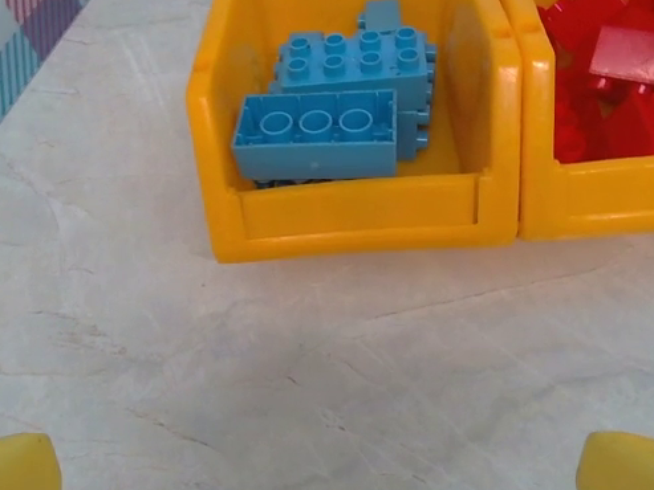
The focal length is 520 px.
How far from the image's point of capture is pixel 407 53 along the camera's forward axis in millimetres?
231

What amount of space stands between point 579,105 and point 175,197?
0.199 meters

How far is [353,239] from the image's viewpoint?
20.4cm

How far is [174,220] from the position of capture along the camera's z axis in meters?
0.262

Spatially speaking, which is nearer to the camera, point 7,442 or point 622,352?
point 7,442

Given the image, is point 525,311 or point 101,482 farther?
point 525,311

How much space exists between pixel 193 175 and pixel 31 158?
10.6cm

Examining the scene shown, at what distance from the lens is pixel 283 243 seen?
20.6cm

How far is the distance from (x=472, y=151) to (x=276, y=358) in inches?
4.72

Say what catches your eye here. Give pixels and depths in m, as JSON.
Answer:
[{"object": "blue legos", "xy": [334, 98], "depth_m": 0.215}, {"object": "red legos", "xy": [640, 78], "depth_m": 0.214}]

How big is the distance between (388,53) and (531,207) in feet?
0.316

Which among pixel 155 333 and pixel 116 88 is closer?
pixel 155 333

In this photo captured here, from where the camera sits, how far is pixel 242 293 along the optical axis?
0.232 m

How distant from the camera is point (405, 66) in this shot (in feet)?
0.745

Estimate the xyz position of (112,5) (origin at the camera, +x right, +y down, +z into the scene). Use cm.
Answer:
(-16.5, -18.4, 40.0)

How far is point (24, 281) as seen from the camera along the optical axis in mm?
249

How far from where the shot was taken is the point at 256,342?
0.216m

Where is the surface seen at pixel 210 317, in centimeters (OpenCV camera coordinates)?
(-5.1, 3.2, 22.6)
